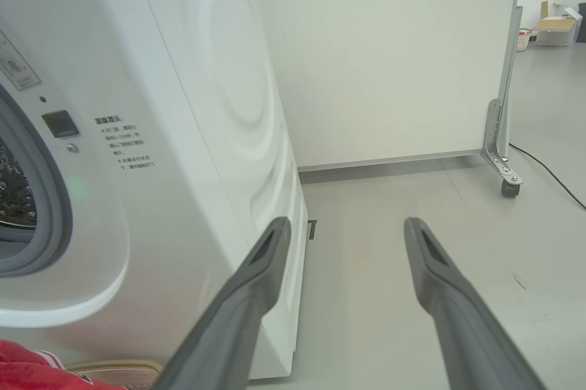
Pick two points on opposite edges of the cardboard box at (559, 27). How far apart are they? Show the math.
Real span ≈ 29.6 cm
Endpoints: (538, 22), (578, 33)
Span in pixels = √((578 − 538)² + (33 − 22)²) = 41 px
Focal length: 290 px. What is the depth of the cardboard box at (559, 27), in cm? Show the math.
Distance = focal length × real span ÷ span in pixels = 290 × 29.6 ÷ 41 = 209.4 cm
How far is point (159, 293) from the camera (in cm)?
30.4
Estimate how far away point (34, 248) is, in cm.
28.2
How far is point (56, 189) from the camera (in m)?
0.245
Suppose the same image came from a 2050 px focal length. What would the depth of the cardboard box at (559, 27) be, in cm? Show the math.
Distance = focal length × real span ÷ span in pixels = 2050 × 29.6 ÷ 41 = 1480.0 cm
